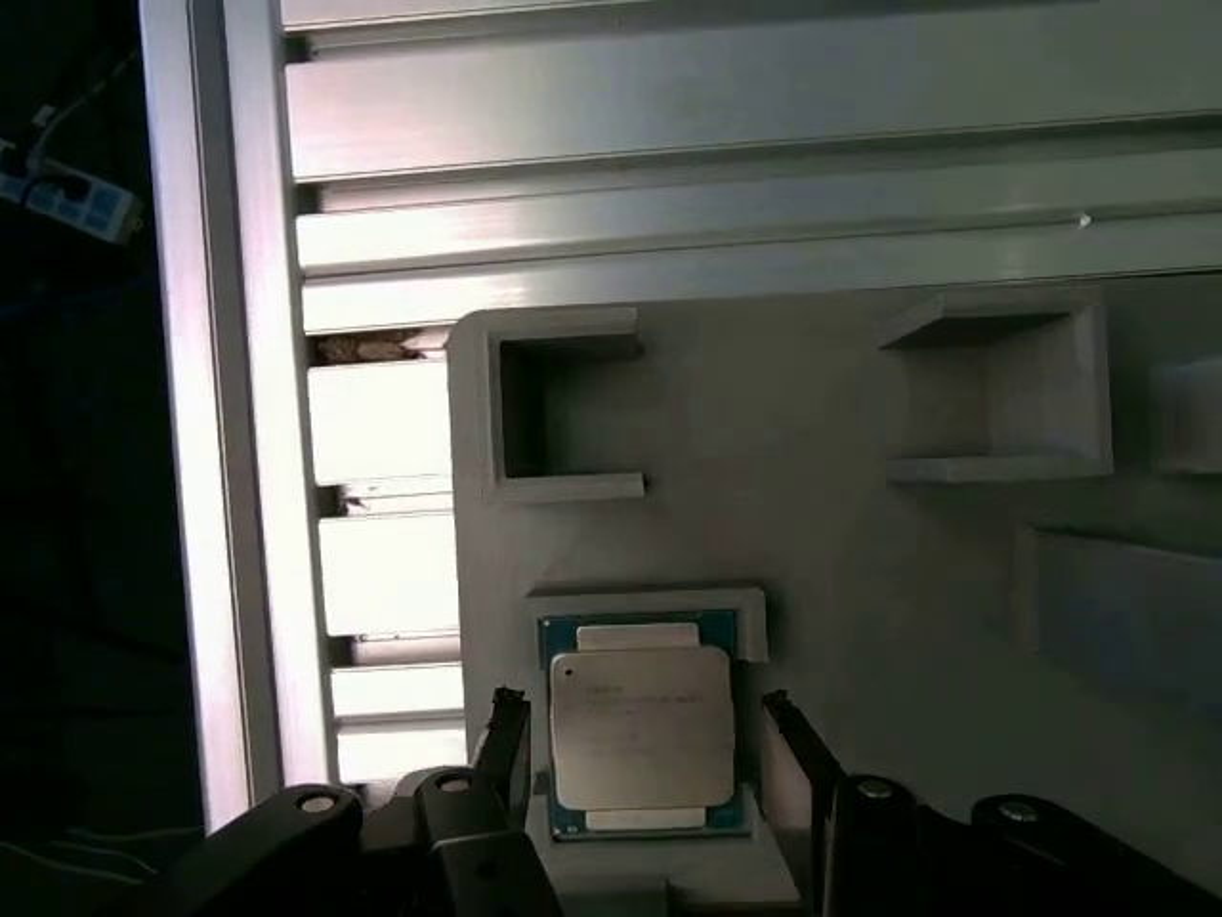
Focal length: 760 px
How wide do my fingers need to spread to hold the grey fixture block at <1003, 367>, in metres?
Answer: 0.047
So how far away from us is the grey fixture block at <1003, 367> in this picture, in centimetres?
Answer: 17.9
